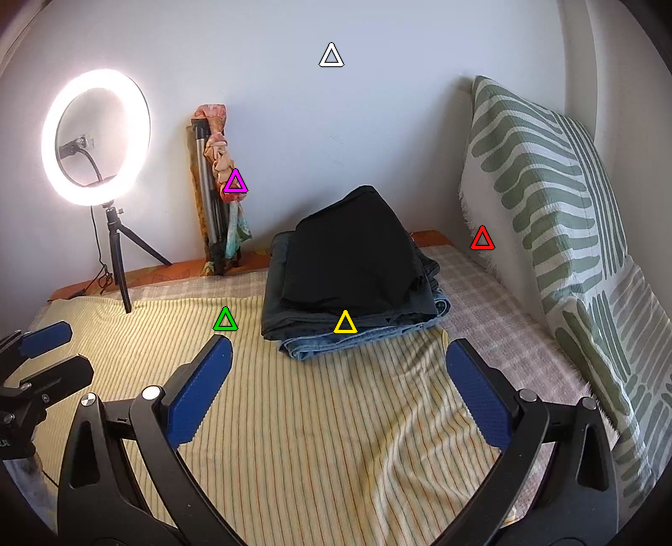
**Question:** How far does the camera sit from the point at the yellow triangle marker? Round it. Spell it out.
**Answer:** twelve inches

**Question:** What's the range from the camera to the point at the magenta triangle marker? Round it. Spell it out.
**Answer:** seventeen inches

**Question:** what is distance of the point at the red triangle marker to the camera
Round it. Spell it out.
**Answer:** nineteen inches

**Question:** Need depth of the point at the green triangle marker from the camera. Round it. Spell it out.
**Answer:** fifteen inches

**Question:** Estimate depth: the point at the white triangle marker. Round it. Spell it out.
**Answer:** fifteen inches

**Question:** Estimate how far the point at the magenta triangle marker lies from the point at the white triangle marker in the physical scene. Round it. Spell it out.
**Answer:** twelve inches

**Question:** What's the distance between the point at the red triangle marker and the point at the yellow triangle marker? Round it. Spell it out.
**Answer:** fifteen inches

